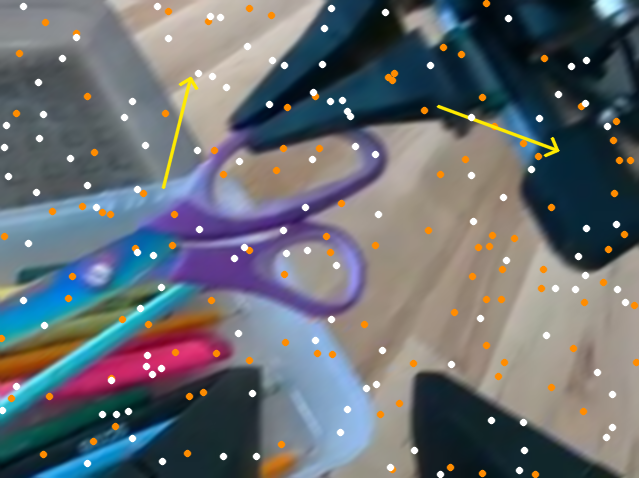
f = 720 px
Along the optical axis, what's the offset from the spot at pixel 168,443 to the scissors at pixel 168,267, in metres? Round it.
I'd say 0.15 metres.
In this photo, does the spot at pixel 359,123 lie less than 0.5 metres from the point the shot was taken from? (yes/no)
Yes.
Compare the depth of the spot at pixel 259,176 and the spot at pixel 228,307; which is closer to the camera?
That's the spot at pixel 228,307.
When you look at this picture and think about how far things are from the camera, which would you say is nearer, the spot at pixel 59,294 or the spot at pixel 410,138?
That would be the spot at pixel 59,294.
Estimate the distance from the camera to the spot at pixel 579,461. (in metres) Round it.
0.08 metres or so.
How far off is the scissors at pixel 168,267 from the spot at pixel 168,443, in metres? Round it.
That's roughly 0.16 metres.
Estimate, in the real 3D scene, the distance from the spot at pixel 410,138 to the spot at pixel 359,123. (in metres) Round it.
Around 0.25 metres.
